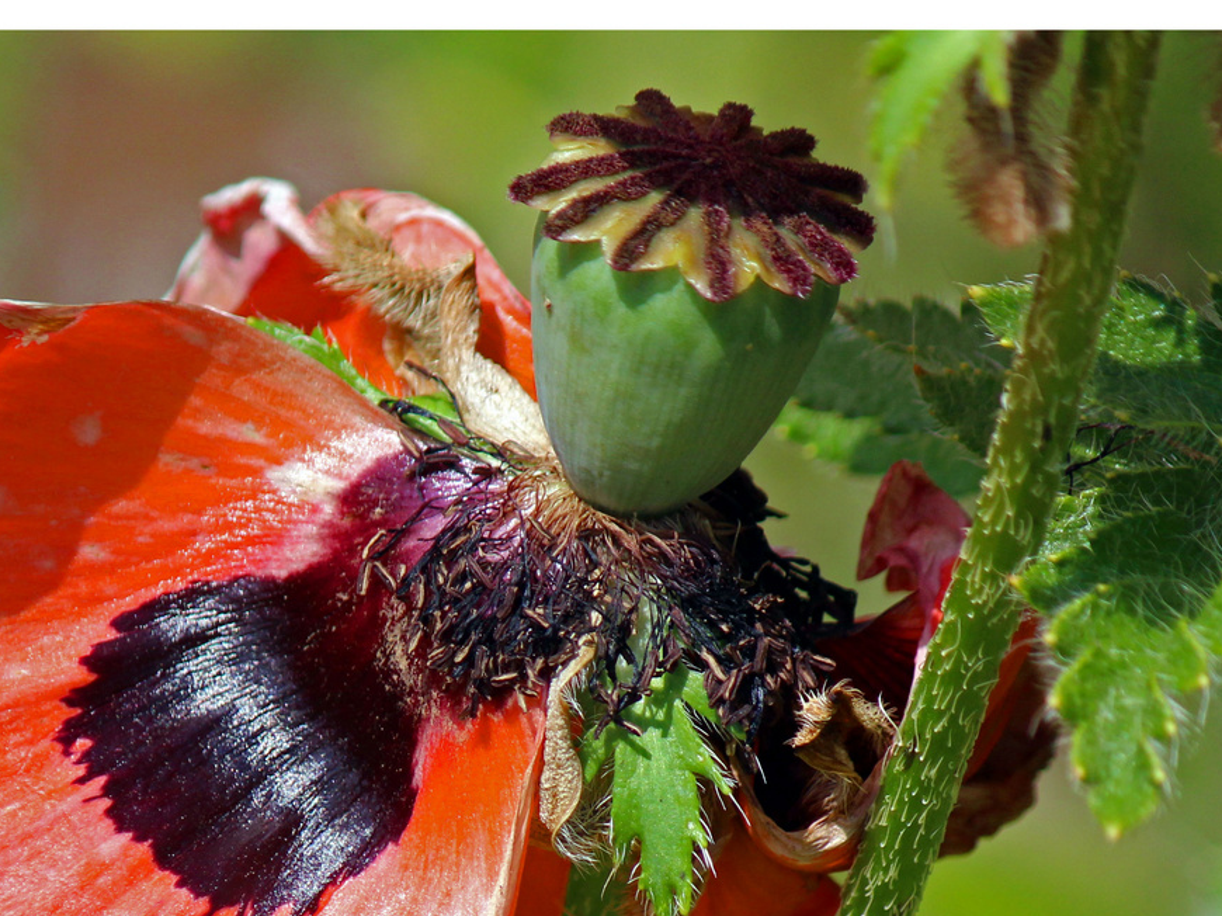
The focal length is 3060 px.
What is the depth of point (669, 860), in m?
0.198
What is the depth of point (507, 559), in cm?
21.0
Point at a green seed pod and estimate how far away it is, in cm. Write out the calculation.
Location: (679, 292)
Opposite edges: (620, 509), (732, 104)
Size in the image = √((732 - 620)² + (509 - 104)²) = 420 px
Real size ≈ 2.7 cm
Depth = focal length · real size / size in the image = 3060 · 2.7 / 420 = 19.7 cm
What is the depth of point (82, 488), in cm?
21.5
